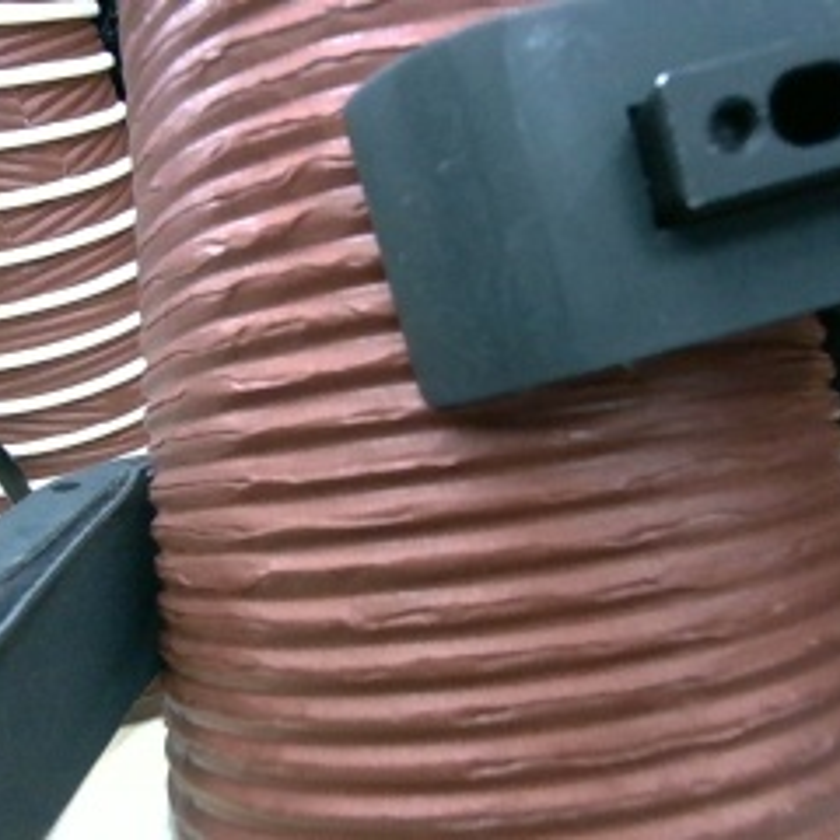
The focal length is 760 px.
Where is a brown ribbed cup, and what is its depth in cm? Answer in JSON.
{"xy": [533, 628], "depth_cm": 6.8}
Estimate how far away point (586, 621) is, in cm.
6.8
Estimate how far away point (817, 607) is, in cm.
7.5
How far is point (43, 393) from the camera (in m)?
0.220
